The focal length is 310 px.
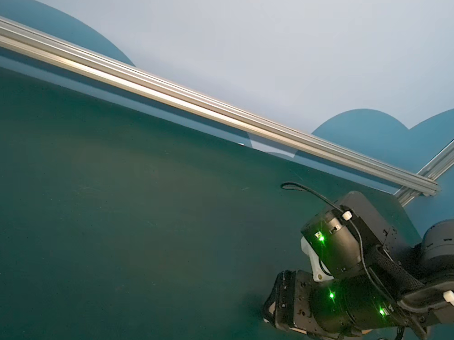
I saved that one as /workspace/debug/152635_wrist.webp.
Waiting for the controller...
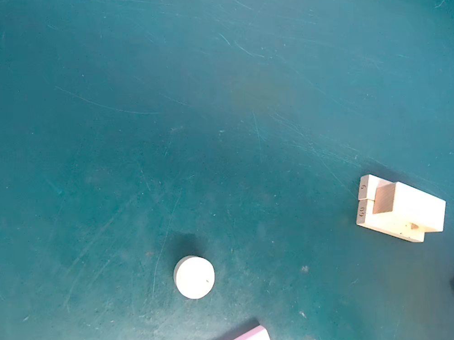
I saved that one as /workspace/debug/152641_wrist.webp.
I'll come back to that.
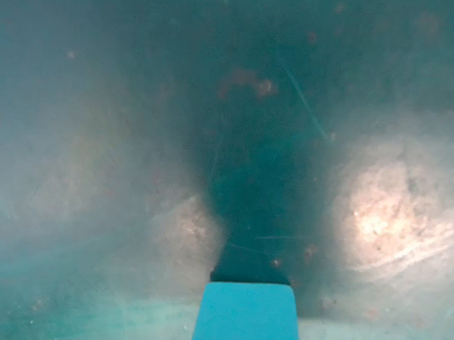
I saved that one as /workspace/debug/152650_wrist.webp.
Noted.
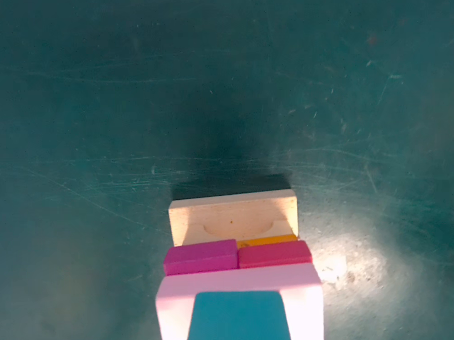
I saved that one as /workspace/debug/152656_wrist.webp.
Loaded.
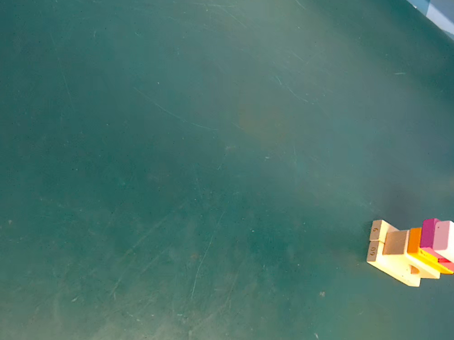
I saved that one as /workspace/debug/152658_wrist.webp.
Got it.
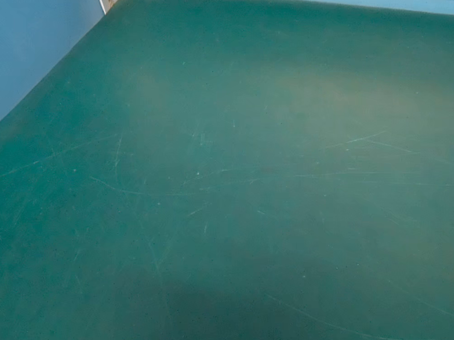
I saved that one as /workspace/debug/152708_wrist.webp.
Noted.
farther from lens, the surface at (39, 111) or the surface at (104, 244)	The surface at (39, 111)
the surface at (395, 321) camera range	0.15 metres
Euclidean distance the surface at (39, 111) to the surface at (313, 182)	0.23 metres
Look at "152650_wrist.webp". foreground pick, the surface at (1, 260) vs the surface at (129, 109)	The surface at (129, 109)
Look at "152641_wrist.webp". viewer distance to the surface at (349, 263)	0.30 metres
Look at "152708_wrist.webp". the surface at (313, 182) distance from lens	0.21 metres
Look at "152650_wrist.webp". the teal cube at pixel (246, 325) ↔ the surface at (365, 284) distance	0.04 metres
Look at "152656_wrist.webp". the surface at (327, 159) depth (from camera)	0.18 metres
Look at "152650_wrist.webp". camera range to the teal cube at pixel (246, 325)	0.09 metres
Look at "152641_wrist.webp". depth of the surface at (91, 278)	0.24 metres
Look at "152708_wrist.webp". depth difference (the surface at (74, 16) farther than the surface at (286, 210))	0.17 metres
